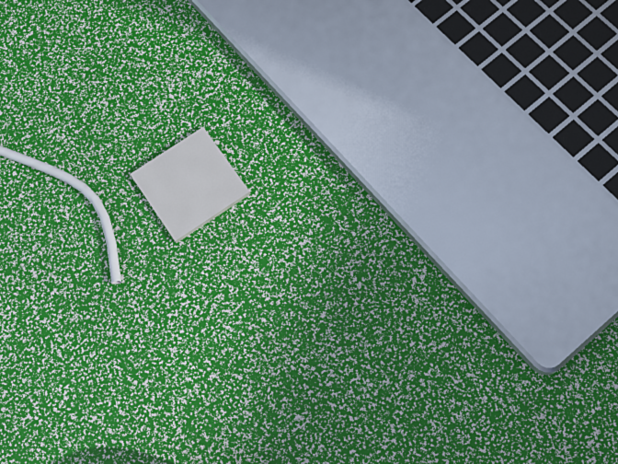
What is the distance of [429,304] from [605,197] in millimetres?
111

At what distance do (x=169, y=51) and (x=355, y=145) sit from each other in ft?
0.441

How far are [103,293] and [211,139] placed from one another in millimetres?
107

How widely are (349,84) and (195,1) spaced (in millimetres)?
111

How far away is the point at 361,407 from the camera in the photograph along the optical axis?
439 millimetres

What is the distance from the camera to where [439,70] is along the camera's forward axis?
19.08 inches

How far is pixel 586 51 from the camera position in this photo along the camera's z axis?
47.9 cm

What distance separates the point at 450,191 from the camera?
1.511 feet

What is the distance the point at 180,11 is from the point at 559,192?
0.255 meters

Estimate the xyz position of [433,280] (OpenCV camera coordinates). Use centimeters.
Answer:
(6.8, 2.6, 45.8)

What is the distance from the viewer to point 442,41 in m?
0.490

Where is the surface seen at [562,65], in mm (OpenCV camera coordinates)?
(145, -95, 479)

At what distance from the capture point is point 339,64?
0.491m

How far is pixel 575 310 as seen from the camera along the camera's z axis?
1.422 feet

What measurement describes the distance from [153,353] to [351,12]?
8.98 inches

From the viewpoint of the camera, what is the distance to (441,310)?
45.2cm

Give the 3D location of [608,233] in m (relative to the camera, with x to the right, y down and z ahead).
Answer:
(0.159, 0.001, 0.445)

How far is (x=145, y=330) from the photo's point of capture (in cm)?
46.3
